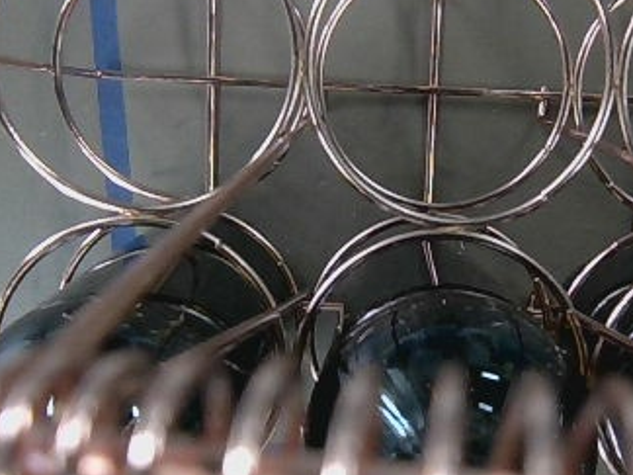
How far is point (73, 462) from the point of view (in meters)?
0.143

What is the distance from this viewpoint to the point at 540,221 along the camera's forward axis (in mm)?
365

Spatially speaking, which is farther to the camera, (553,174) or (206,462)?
(553,174)

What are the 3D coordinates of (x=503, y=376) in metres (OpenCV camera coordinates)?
(0.043, 0.032, 0.205)

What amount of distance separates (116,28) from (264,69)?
6.0cm

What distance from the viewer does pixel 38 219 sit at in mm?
379

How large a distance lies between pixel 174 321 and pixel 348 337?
0.046m

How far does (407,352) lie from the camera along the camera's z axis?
213 mm

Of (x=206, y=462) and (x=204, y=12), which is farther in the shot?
(x=204, y=12)

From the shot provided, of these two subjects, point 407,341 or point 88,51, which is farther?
point 88,51

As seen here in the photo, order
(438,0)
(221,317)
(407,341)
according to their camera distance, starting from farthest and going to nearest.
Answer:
1. (438,0)
2. (221,317)
3. (407,341)

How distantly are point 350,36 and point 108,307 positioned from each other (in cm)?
17.9

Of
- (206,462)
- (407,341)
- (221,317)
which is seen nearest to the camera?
(206,462)

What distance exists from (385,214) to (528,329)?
0.513ft

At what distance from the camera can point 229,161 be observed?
0.371m

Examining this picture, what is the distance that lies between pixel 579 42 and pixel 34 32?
0.214m

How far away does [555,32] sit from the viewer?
1.168ft

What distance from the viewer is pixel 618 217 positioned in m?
0.363

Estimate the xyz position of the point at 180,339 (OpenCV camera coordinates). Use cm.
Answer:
(-3.5, 2.6, 23.6)

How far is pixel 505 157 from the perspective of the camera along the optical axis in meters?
0.363

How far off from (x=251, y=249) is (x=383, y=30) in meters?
0.102

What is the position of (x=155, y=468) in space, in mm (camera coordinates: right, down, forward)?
(-24, 35, 138)

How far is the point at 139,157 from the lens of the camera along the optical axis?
0.374 m
